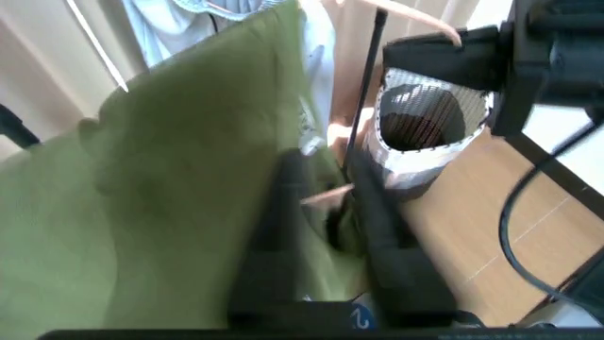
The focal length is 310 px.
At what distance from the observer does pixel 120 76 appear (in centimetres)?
68.2

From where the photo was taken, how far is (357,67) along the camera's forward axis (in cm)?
100.1

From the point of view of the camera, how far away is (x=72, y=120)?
715 mm

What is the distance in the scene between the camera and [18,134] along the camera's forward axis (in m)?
0.476

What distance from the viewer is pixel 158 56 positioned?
652 millimetres

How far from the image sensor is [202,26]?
19.43 inches

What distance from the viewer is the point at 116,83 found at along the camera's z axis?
2.269 ft
